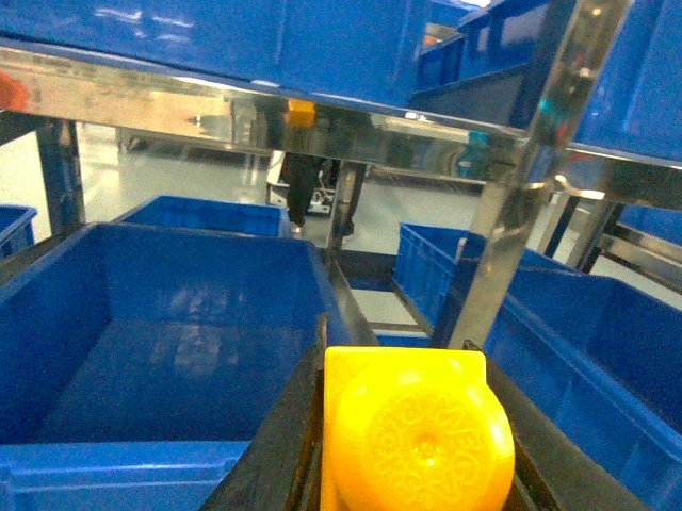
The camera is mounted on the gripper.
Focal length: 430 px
By how much does the camera's distance to point (x=403, y=278) exceed its distance to point (x=579, y=456) (centimeters)?
About 110.5 centimeters further away.

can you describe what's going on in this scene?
several blue plastic bins sit on and around a shiny metal frame, with more blue shapes up above. a rounded orange and yellow object is close to the camera at the bottom, between dark gripper parts. the floor behind looks pale.

Which of point (x=373, y=421) and point (x=139, y=338) is the camera farther from?
The farther one is point (x=139, y=338).

What depth would a depth sensor at the camera report for point (x=403, y=258) (centimeters)?
Point (x=403, y=258) sits about 117.8 centimeters away.

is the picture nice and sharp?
not really, it looks a bit soft and grainy, especially on the close-up object.

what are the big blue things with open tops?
plastic storage bins

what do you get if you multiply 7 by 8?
it's 56

Can you tell how far the spot at pixel (x=417, y=437) is from the camera (centimeters)?
The depth is 6.5 centimeters.

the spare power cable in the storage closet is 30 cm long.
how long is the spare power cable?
the spare power cable is 30 cm long.

